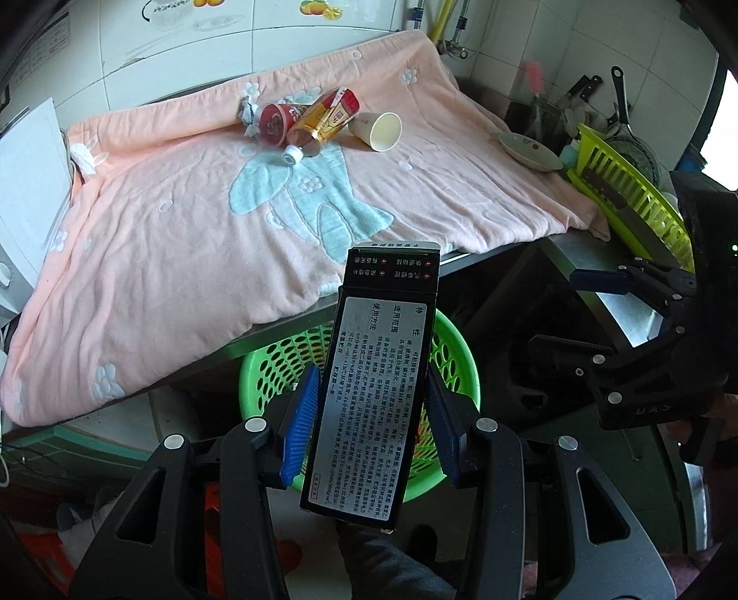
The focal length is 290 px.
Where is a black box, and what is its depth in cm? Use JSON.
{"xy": [369, 392], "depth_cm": 11.0}
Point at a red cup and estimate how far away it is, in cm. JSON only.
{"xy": [274, 121], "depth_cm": 41.1}
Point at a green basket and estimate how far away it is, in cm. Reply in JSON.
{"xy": [454, 350], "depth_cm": 34.4}
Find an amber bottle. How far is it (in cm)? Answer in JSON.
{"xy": [325, 121], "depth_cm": 38.3}
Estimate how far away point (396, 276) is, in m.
0.123
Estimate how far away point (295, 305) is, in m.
0.248
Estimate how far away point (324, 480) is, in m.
0.098
